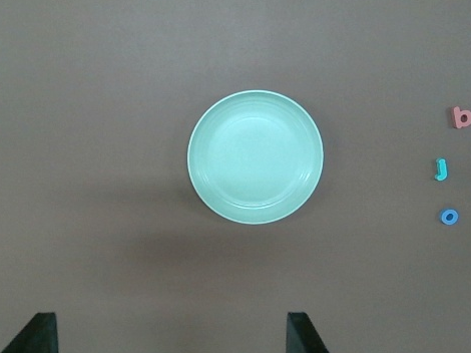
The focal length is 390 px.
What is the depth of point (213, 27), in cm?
55.7
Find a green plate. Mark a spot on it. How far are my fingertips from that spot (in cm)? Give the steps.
Where the fingertips would meet: at (173, 320), depth ≈ 16.4 cm
Green plate: at (256, 149), depth ≈ 58.4 cm
Forward = object depth - fingertip depth = 58.4 - 16.4 = 42.0 cm
Right of the fingertips ≈ 9.8 cm
Down from the fingertips ≈ -9.8 cm
Total distance = √(forward² + right² + down²) = √(42.0² + 9.8² + (-9.8)²) = 44.2 cm
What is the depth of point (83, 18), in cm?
55.9
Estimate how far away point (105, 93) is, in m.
0.58
